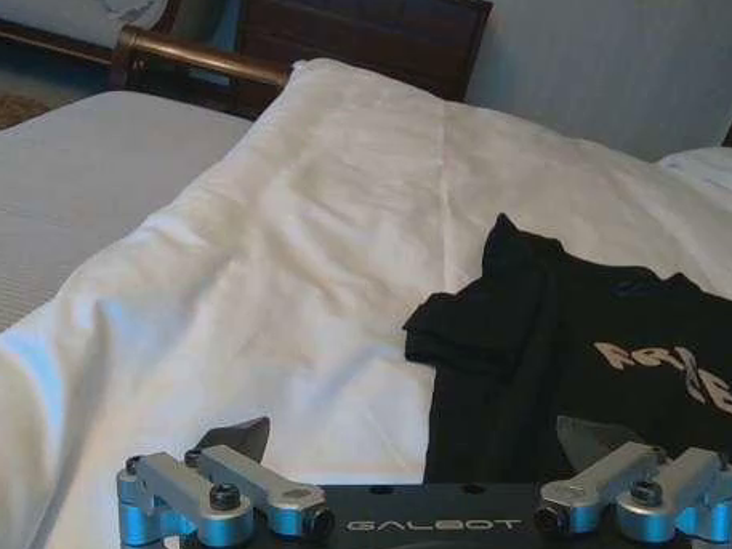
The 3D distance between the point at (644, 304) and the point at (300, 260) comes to 35.1 centimeters.
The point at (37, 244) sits 84.1 centimeters from the camera.
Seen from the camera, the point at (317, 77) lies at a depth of 145.3 centimeters.
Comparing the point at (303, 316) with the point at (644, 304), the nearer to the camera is the point at (303, 316).
